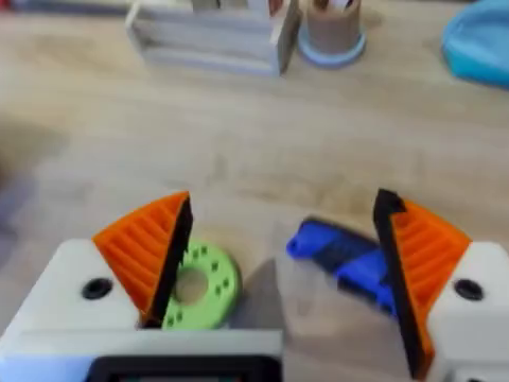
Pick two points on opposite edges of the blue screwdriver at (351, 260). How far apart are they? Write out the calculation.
True span ≈ 4.9 cm
Edge pixels: (338, 284), (364, 237)
Apparent span = √((364 − 338)² + (284 − 237)²) = 54 px
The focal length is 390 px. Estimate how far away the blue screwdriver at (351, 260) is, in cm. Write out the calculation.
Distance from the camera = focal length × true span ÷ apparent span = 390 × 4.9 ÷ 54 = 35.4 cm
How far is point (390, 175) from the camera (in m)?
0.396
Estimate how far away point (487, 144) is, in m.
0.402
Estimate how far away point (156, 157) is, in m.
0.427
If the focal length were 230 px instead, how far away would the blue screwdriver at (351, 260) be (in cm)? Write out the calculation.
Distance from the camera = focal length × true span ÷ apparent span = 230 × 4.9 ÷ 54 = 20.9 cm
